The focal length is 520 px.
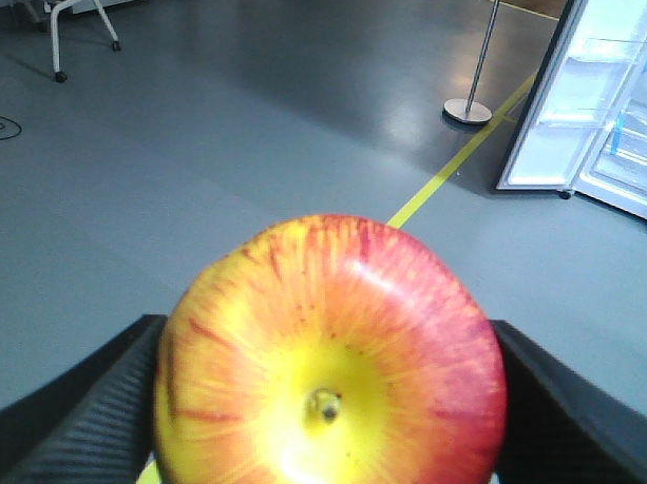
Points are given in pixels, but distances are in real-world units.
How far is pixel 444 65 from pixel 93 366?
3.667m

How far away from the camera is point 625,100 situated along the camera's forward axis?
6.818 ft

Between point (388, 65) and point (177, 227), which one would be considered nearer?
point (177, 227)

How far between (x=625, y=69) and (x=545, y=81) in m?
0.313

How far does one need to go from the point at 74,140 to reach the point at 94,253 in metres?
0.752

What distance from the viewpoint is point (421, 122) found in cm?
277.8

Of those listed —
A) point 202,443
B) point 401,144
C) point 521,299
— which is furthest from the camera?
point 401,144

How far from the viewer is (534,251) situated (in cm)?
204.2

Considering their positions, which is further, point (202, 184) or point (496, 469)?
point (202, 184)

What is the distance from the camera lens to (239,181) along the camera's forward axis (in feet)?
7.093

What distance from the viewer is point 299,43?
3.447 meters

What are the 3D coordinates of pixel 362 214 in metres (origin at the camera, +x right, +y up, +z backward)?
(0.152, 0.107, -2.024)

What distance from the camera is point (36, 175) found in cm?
204.3

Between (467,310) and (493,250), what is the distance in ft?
6.602

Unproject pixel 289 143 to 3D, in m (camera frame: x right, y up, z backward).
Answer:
(-0.160, 0.464, -2.444)

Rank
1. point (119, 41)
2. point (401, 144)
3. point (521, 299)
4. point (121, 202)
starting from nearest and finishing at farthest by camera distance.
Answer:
point (521, 299) < point (121, 202) < point (401, 144) < point (119, 41)

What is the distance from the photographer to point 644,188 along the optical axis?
227.3 centimetres

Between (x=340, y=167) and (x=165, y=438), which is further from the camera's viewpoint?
(x=340, y=167)

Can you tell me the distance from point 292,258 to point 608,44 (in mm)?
2152

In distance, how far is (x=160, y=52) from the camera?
304.9 centimetres

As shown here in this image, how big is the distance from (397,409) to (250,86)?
2.932 meters

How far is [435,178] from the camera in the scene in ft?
7.743

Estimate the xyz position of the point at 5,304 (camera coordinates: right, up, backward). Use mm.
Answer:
(-937, -183, -1564)
